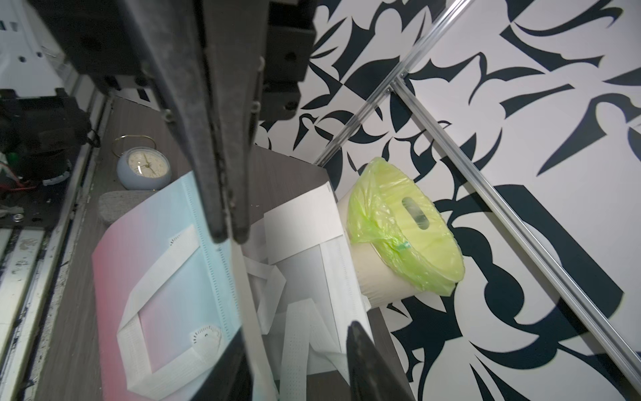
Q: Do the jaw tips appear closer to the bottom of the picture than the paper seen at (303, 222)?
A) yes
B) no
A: A
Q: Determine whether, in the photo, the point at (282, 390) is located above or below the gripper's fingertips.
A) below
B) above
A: A
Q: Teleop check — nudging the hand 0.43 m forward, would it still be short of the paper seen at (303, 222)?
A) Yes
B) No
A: B
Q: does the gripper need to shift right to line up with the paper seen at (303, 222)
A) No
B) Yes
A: A
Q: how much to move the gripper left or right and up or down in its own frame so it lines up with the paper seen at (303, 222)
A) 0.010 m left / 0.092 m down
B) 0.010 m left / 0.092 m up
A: A
